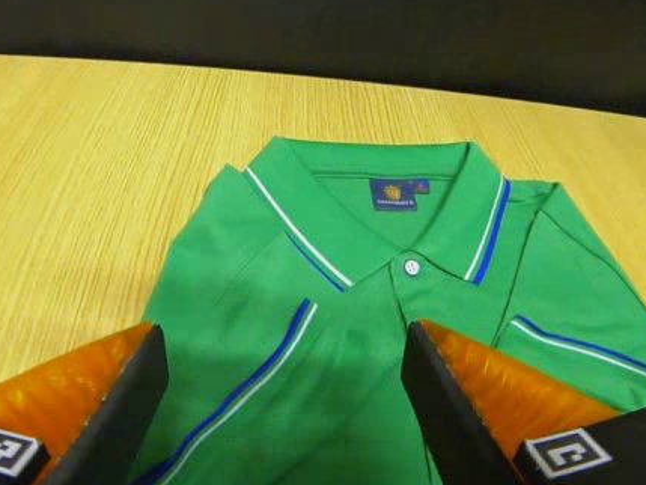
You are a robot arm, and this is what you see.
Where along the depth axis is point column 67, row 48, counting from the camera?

339 millimetres

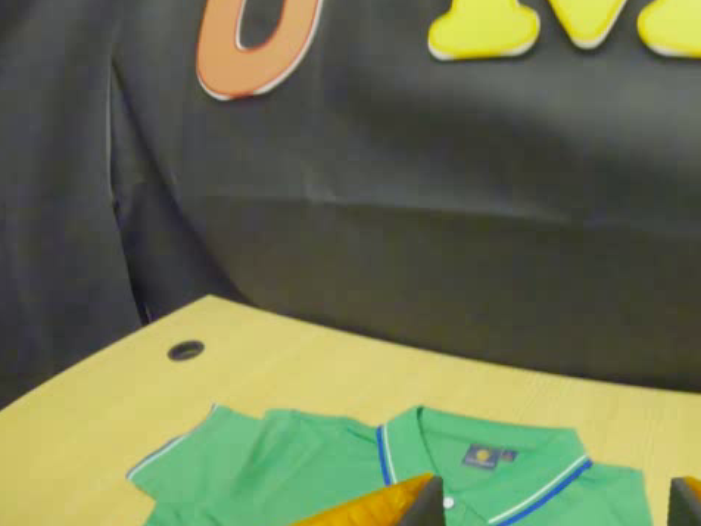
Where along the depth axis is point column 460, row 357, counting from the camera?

534 millimetres

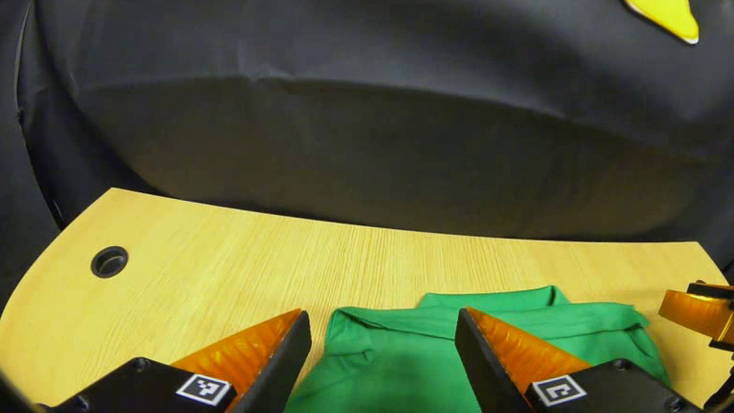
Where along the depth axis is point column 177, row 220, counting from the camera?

320 millimetres

